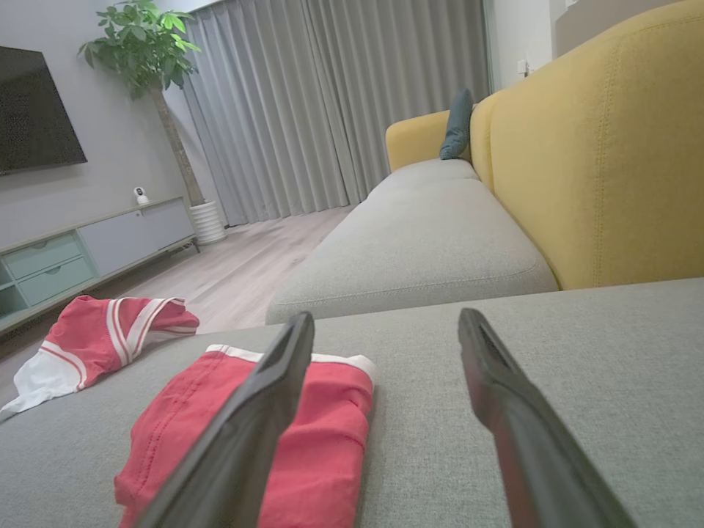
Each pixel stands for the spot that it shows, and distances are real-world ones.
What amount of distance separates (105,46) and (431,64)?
107.02 inches

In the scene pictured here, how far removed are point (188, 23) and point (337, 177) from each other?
2075mm

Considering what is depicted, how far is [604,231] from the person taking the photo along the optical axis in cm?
49.6

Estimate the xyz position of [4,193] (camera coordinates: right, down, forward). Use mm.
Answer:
(-2131, -432, 2337)

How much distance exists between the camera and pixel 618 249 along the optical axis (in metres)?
0.493

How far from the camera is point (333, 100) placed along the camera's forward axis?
12.267ft

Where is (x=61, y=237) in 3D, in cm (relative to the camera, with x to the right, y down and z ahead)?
(-170.0, -15.0, 223.4)

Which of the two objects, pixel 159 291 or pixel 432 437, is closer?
pixel 432 437

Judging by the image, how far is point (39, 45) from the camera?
2.676m

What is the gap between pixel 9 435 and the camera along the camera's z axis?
0.414m

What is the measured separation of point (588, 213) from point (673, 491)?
432 mm

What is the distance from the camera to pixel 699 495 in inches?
6.32

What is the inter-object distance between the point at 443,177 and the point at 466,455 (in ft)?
5.292

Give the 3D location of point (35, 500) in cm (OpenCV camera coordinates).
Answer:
(-26.4, 19.6, 29.3)

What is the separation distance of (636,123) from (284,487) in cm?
55.7

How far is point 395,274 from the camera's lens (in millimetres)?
677

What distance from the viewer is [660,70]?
0.416 metres

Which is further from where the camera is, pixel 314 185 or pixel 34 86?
pixel 314 185

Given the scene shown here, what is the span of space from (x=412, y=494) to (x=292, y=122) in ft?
13.407

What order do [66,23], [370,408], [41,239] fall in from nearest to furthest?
[370,408] < [41,239] < [66,23]

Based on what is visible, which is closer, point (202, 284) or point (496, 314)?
point (496, 314)

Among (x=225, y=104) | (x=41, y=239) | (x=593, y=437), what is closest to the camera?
(x=593, y=437)

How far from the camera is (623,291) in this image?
0.386 metres
